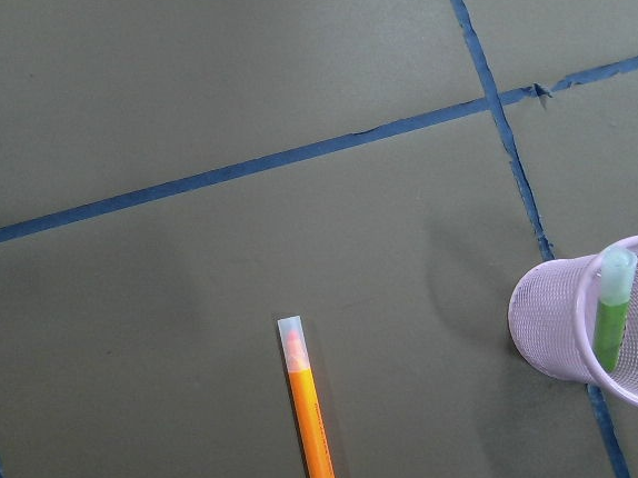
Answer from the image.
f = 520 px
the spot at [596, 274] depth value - 26.8cm
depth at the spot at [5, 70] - 38.0cm
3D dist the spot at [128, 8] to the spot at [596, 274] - 36.7cm
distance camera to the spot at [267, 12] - 39.1cm
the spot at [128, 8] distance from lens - 38.9cm
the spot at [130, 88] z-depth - 38.0cm
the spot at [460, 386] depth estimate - 35.4cm
